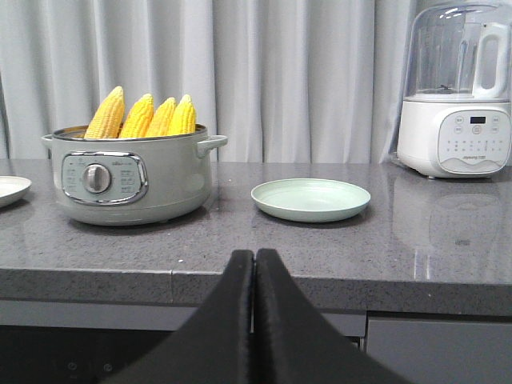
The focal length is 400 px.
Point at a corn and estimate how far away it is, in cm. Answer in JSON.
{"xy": [146, 118], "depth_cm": 70.4}
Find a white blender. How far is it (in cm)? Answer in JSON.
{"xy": [456, 96], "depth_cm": 82.6}
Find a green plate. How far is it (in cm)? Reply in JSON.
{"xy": [310, 198], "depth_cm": 69.5}
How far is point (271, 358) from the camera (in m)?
0.067
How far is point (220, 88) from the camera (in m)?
1.024
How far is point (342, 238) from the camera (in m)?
0.544
